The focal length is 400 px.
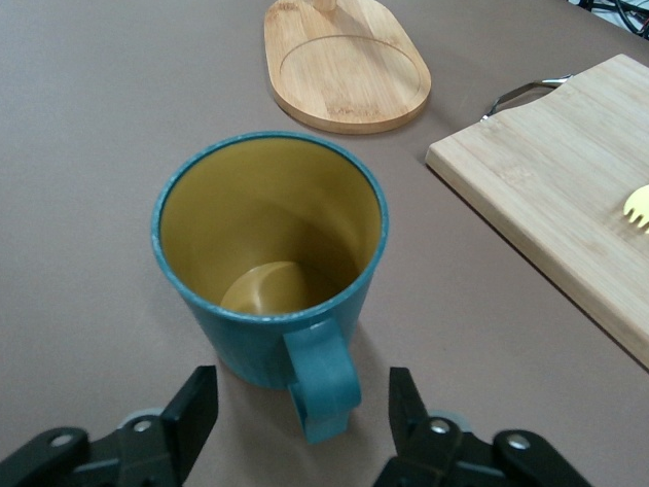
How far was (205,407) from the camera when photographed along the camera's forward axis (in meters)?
0.14

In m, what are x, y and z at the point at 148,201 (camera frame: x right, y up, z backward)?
(-0.117, 0.028, -0.265)

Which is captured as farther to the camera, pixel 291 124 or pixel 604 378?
pixel 291 124

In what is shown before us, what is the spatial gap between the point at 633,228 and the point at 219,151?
25.2 cm

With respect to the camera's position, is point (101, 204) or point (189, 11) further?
point (189, 11)

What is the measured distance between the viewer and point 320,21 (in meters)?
0.39

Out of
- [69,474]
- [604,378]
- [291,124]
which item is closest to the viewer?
[69,474]

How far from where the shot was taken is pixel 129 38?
0.38 meters

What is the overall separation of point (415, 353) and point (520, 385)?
0.06 m

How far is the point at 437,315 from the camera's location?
225mm

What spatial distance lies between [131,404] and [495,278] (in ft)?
0.69

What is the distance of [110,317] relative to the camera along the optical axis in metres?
0.22

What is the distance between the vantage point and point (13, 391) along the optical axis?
194 millimetres

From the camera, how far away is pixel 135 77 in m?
0.34

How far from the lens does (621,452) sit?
0.19 metres

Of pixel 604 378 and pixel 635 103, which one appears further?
pixel 635 103

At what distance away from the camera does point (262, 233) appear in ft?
0.69

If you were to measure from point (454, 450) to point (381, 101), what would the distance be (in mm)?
277

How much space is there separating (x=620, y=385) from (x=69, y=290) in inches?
12.01

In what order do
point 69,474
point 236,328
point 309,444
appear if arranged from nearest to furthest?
point 69,474
point 236,328
point 309,444

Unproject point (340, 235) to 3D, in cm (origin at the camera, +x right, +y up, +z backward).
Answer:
(0.8, 0.4, -19.4)

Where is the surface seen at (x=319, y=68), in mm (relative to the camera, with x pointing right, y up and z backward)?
(-4, 151, -343)

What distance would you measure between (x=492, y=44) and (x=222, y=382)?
1.301 feet
